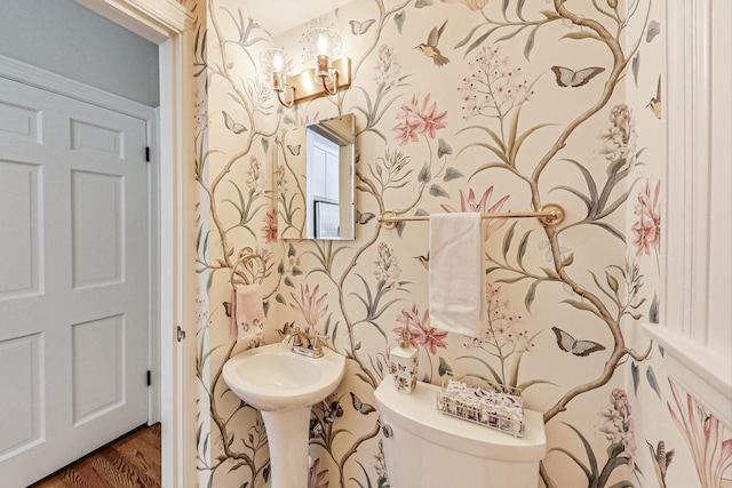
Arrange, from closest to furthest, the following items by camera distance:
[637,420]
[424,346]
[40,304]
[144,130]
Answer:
[637,420] < [424,346] < [40,304] < [144,130]

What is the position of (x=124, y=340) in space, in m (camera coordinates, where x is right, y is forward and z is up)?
(-1.45, 1.75, -0.58)

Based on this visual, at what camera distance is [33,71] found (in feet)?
4.53

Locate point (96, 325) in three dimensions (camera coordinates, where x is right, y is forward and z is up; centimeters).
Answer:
(-152, 164, -46)

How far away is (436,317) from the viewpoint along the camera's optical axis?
35.3 inches

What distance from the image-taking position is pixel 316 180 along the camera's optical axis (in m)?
1.23

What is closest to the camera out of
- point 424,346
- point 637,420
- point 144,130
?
point 637,420

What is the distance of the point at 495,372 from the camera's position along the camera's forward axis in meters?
0.89

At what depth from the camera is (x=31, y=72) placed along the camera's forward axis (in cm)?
138

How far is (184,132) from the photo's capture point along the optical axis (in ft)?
3.57

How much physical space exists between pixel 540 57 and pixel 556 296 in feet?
2.21

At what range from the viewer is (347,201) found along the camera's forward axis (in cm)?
114

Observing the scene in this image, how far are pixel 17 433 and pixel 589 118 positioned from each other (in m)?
2.62

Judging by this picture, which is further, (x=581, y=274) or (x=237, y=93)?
(x=237, y=93)

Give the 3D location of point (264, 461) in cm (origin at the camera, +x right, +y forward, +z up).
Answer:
(-44, 128, -95)

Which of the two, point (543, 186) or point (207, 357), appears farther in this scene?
point (207, 357)

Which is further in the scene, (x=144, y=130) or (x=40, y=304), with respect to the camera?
(x=144, y=130)

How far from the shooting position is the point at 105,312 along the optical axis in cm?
168

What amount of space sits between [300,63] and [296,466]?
163 cm

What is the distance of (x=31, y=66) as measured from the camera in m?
1.37

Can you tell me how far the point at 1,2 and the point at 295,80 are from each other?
1.40 metres

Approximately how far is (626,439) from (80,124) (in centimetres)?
262

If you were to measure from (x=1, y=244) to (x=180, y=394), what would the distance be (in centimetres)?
114
